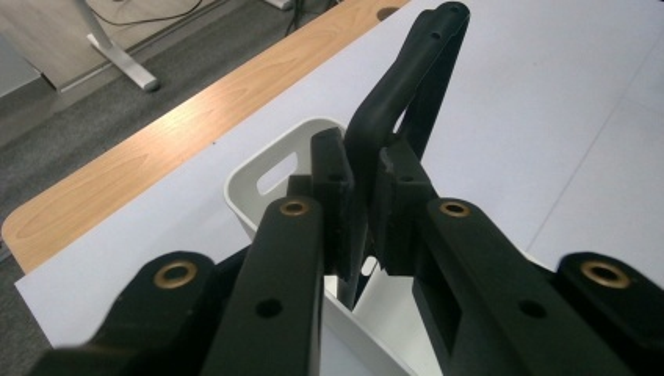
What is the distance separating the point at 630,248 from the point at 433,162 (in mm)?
180

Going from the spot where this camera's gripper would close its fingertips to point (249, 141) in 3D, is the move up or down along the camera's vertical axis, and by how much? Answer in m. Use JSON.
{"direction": "up", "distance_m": 0.044}

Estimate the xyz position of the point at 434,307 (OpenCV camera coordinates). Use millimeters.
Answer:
(24, 28, 79)

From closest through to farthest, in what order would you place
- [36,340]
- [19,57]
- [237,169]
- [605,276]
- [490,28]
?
1. [605,276]
2. [237,169]
3. [490,28]
4. [36,340]
5. [19,57]

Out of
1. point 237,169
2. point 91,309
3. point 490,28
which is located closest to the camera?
point 237,169

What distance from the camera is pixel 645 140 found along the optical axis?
35.4cm

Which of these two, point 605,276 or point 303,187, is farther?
point 303,187

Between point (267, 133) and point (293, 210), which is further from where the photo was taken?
point (267, 133)

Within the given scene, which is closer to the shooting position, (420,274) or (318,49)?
(420,274)

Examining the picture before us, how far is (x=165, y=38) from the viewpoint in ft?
5.26

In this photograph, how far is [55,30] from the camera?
5.248ft

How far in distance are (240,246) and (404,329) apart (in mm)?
149

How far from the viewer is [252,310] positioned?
0.05m

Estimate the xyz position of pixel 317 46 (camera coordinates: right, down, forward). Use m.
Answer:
(-0.021, -0.202, 0.483)

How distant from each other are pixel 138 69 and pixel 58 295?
1423mm

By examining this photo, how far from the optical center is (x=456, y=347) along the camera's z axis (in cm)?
6.6

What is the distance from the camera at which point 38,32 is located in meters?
1.59

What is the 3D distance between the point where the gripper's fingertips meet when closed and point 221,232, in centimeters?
22.3

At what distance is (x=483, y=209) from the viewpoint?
0.31m

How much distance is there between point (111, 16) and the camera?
1696mm

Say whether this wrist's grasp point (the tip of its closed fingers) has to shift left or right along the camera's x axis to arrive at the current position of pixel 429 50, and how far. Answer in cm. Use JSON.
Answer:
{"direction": "right", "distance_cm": 2.7}

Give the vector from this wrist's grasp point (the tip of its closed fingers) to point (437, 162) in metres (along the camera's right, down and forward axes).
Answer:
(0.101, -0.021, 0.232)

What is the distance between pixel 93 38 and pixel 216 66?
24.60 inches

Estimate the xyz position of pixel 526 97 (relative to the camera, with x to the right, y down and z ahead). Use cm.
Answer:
(22.5, -10.4, 39.0)

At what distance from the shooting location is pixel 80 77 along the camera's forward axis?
4.721ft

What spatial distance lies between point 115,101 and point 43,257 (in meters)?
1.29

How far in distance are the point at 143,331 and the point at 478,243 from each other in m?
0.06
